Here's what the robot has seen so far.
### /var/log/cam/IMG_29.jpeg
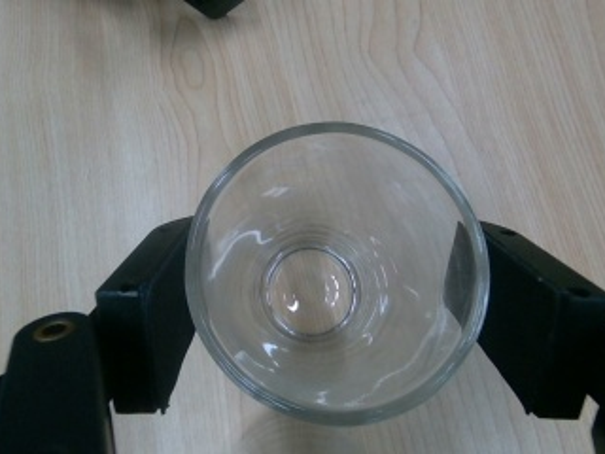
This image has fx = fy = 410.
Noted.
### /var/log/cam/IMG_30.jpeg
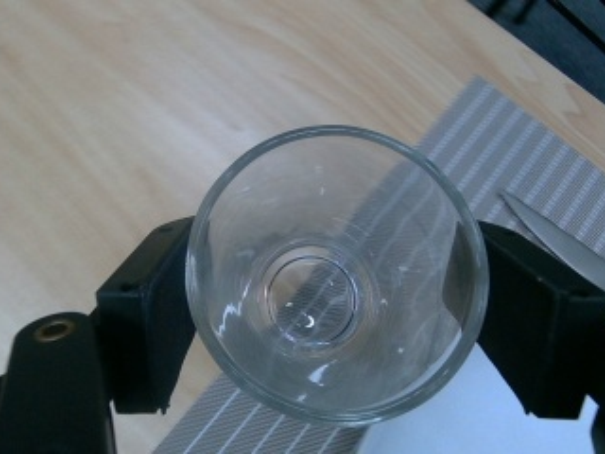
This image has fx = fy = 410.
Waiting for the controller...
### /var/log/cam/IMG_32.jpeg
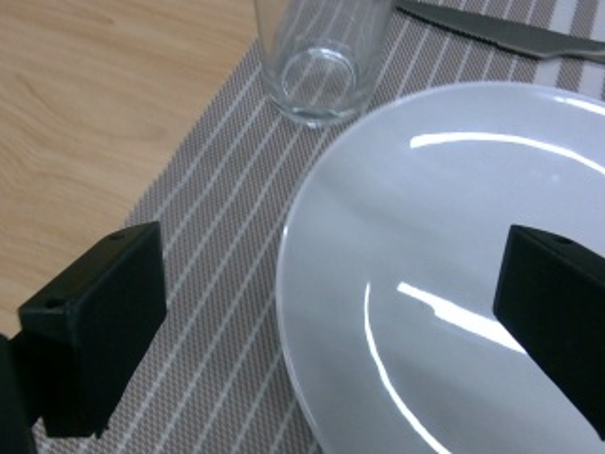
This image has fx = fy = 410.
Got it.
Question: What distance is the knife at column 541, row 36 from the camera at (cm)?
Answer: 23.1 cm

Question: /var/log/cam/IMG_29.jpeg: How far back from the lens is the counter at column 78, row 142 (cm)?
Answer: 20.1 cm

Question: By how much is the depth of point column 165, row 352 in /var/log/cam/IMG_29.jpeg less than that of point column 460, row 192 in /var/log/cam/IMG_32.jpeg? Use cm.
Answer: 11.1 cm

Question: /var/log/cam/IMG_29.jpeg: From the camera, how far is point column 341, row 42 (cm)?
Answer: 22.3 cm

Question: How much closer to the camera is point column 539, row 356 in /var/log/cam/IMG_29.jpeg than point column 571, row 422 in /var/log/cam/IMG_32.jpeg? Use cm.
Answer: 7.4 cm

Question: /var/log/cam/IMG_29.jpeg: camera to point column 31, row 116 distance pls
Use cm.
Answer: 20.3 cm

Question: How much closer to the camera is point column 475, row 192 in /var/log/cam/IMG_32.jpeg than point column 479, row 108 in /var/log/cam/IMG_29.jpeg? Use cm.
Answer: 2.9 cm

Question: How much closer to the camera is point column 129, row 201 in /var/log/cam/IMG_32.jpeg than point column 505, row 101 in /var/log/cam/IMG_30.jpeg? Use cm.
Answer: 8.9 cm

